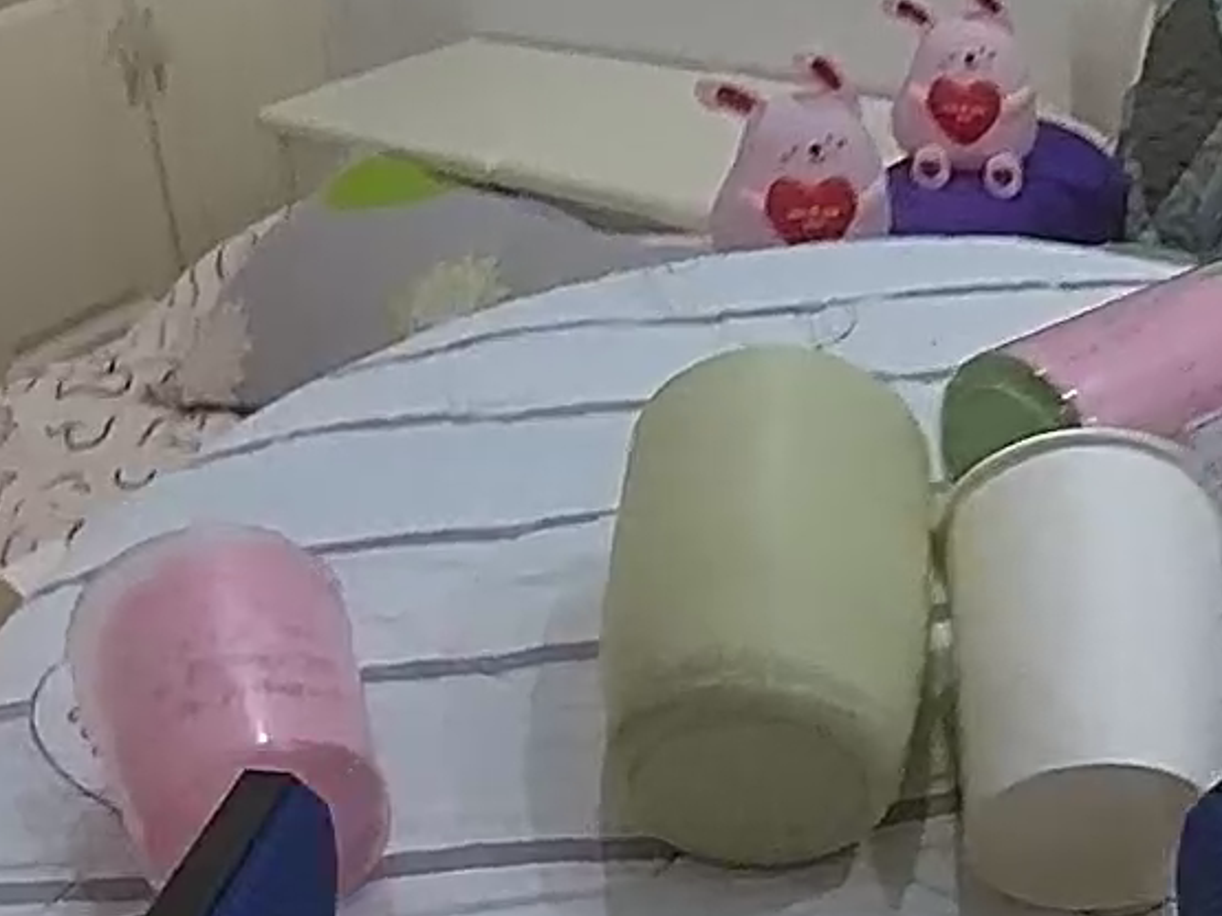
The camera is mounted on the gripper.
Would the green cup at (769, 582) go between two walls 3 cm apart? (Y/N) N
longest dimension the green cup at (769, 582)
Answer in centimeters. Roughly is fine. 12
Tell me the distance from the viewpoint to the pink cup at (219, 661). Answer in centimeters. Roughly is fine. 27
